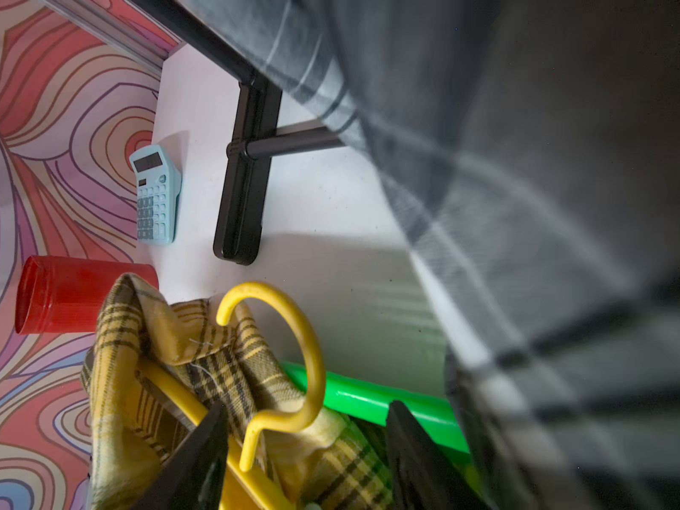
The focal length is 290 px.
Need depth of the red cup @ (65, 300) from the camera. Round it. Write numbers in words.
thirty-four centimetres
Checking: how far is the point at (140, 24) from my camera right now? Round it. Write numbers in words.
fifty centimetres
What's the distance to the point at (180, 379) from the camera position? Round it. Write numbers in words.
sixteen centimetres
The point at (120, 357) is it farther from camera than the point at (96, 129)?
no
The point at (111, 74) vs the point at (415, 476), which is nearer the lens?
the point at (415, 476)
